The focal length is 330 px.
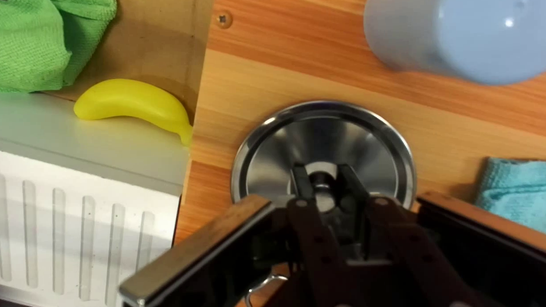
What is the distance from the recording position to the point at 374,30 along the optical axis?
0.137 m

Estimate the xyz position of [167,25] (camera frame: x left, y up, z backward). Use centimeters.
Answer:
(8.1, 9.8, -25.0)

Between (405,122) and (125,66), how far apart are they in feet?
0.721

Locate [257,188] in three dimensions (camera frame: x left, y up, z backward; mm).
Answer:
(9, -20, -180)

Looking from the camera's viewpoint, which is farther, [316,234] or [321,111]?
[321,111]

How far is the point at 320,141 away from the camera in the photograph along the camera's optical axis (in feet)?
0.553

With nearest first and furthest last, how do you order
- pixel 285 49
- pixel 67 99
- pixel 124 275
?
pixel 285 49 → pixel 124 275 → pixel 67 99

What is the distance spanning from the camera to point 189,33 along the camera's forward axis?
0.251 metres

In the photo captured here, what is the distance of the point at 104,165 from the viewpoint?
203mm

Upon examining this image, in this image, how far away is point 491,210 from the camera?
0.529ft

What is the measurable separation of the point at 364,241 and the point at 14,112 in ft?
0.858

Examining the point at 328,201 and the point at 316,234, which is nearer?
the point at 316,234

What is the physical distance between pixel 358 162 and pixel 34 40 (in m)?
0.215

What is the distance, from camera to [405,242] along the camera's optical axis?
94 millimetres

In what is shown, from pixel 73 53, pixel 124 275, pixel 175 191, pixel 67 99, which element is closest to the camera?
pixel 175 191

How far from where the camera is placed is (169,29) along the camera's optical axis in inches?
9.87

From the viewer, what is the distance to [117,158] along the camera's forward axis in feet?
0.710

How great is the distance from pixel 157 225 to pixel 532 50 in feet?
0.632

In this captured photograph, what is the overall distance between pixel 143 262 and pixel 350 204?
0.143 m

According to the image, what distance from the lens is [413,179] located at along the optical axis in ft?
0.556

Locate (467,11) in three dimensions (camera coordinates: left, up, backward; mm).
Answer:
(-49, 36, -83)

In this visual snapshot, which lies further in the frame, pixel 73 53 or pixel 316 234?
pixel 73 53

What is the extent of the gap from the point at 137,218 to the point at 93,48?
0.478 feet
